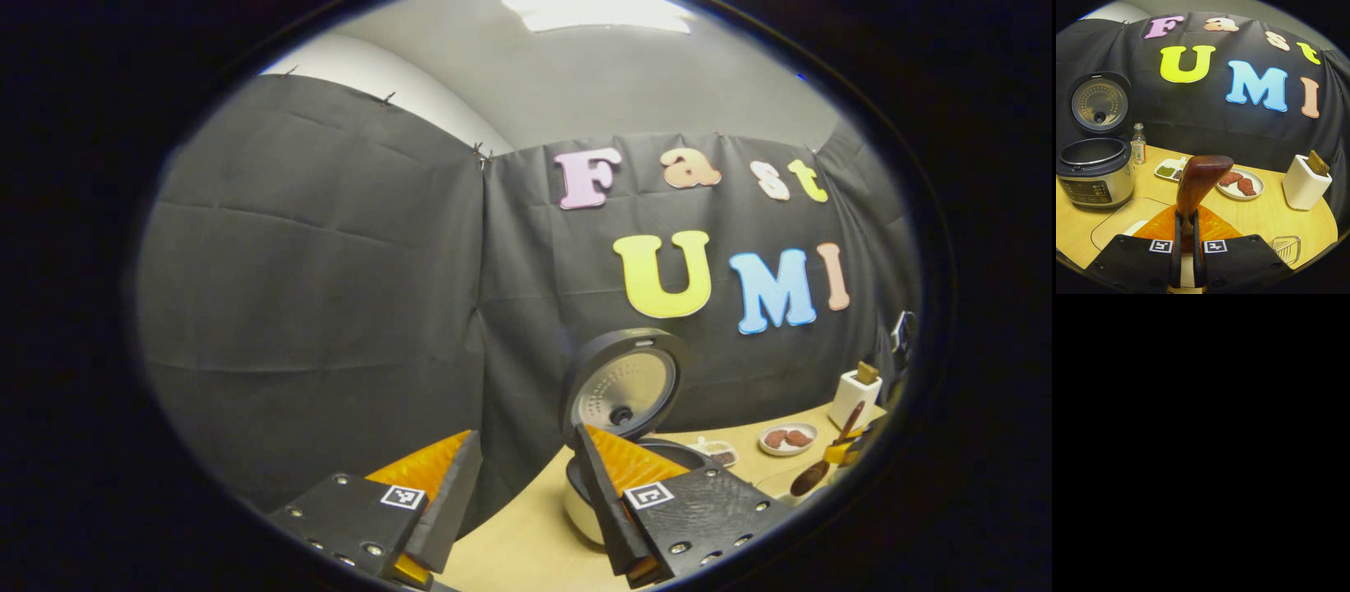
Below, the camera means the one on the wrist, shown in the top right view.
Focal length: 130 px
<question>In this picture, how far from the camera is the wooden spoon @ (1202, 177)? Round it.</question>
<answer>8 cm</answer>
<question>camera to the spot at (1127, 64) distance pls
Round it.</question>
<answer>61 cm</answer>
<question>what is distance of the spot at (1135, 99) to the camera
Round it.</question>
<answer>69 cm</answer>
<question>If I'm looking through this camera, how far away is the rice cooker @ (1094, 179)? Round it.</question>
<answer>19 cm</answer>
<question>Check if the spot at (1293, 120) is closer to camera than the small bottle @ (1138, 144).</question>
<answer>No</answer>
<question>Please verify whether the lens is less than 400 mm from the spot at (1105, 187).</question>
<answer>Yes</answer>
